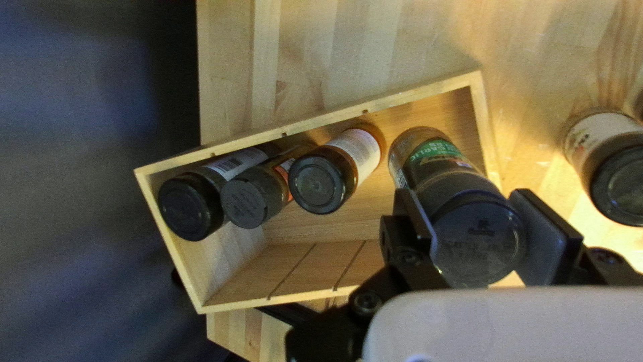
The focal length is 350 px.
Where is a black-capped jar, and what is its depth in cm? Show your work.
Location: (329, 172)
Endpoints: (324, 144), (354, 191)
Size in pixels = √((354 − 324)² + (191 − 144)²) = 56 px
True size ≈ 4.0 cm
Distance from the camera = focal length × true size / size in pixels = 350 × 4.0 / 56 = 25.0 cm
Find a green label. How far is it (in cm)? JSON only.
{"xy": [436, 147], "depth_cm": 19.8}
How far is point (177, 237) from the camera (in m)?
0.32
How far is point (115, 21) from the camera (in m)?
0.45
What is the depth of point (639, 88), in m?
0.24
